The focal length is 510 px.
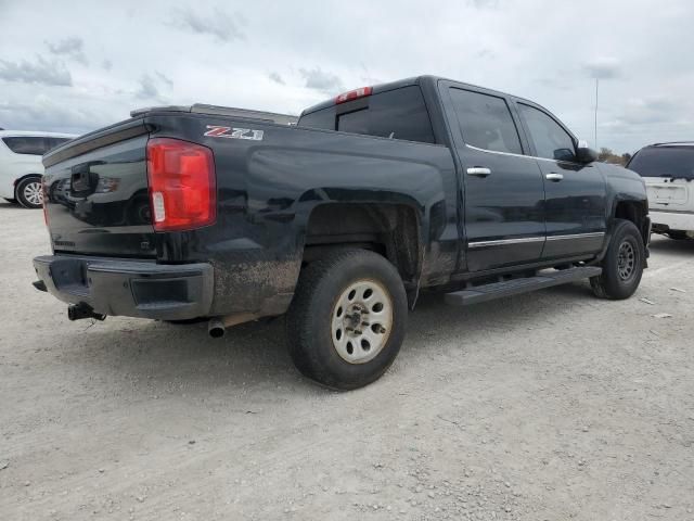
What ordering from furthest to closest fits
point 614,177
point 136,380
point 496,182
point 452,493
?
1. point 614,177
2. point 496,182
3. point 136,380
4. point 452,493

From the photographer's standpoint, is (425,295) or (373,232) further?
(425,295)

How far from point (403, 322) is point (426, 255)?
1.56 feet

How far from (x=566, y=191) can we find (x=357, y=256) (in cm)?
251

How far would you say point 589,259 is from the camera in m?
5.17

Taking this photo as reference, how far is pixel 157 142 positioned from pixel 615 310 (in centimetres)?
440

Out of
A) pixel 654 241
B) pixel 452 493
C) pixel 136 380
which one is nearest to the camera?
pixel 452 493

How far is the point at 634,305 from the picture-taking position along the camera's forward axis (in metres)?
5.09

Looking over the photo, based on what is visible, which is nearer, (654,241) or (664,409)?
(664,409)

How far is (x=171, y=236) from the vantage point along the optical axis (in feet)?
7.70

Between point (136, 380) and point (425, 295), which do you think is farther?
point (425, 295)

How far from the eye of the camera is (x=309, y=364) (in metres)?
2.76

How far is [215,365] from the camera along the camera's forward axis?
338 cm

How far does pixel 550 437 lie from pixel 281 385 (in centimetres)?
150

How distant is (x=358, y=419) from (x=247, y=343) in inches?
56.4

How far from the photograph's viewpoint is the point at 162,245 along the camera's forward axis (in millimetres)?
2377

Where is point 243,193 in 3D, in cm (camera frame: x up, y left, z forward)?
(32, 50, 244)

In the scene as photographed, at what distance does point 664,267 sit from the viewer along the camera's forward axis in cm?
727

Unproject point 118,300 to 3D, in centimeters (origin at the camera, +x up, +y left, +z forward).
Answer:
(-19, 109, 243)

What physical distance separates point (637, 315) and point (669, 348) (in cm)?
102

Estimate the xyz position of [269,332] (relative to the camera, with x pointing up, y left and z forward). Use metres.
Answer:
(-0.57, 0.62, 4.05)

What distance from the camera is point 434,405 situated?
279cm

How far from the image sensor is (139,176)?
96.1 inches
